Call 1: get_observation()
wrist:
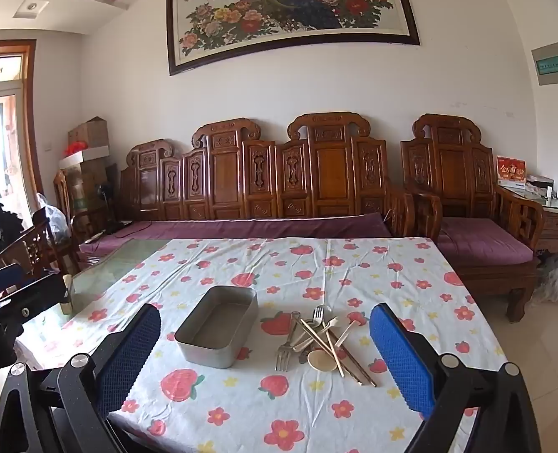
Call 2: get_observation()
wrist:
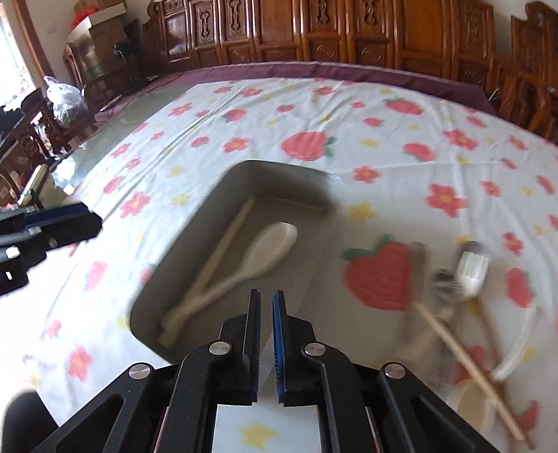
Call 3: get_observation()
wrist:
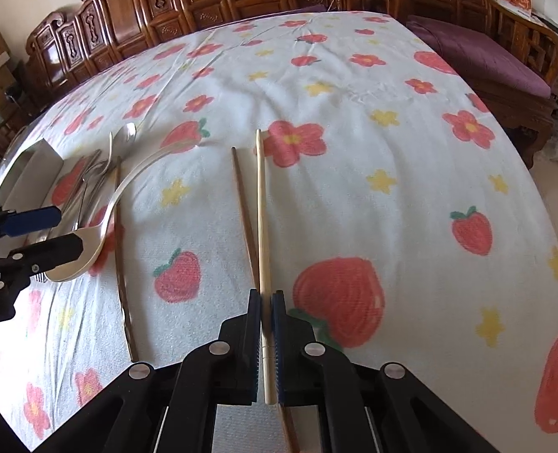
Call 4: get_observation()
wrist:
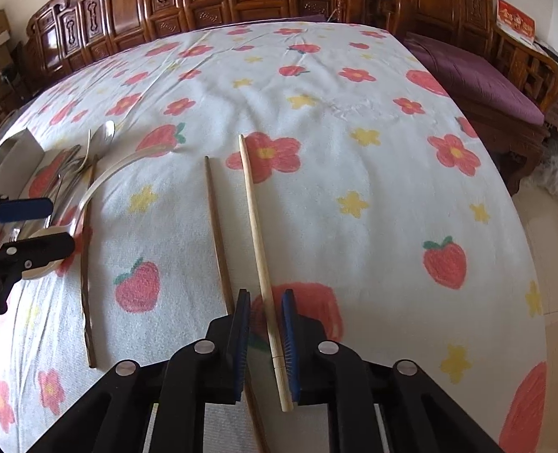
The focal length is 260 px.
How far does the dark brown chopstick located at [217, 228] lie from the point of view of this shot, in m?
0.15 meters
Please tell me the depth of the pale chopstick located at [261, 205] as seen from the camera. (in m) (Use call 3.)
0.16 meters
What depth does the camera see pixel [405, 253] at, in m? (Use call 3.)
0.13 meters
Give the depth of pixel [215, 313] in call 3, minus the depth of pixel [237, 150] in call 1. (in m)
-1.52 meters
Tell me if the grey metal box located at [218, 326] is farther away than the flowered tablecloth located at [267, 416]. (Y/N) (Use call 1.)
Y
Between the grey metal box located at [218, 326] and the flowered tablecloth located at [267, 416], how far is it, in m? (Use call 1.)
0.26 meters
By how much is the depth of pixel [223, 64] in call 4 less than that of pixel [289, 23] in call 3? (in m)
0.09 meters
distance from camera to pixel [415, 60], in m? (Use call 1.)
1.24 meters
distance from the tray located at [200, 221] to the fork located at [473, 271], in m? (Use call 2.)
0.27 meters
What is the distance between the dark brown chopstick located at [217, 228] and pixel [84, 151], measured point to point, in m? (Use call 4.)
0.22 meters
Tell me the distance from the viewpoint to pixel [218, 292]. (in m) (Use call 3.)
0.14 meters
